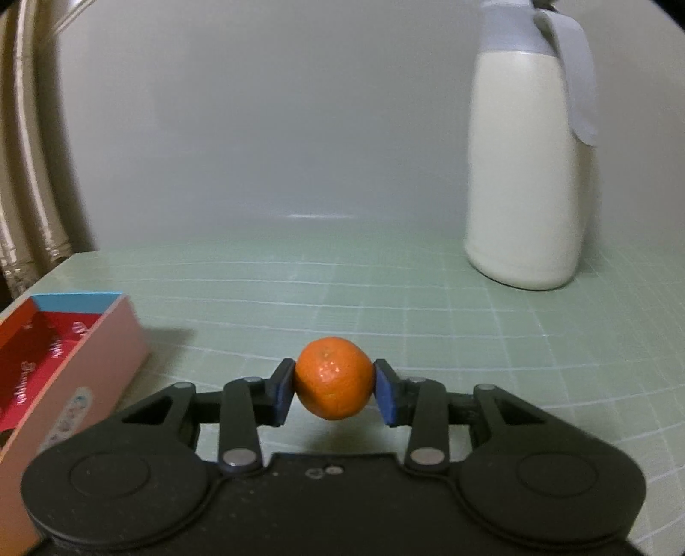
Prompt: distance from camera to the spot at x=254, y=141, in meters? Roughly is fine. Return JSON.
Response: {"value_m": 0.39}

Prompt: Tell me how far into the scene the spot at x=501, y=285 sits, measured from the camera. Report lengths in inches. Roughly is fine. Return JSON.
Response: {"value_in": 11}

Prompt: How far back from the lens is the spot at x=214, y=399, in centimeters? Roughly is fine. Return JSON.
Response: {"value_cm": 9}

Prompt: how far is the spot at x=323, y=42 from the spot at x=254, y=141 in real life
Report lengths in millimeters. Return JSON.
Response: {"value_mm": 161}

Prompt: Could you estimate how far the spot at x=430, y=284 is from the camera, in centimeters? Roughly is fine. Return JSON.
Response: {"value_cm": 29}

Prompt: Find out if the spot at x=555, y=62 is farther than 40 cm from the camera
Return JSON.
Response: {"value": false}

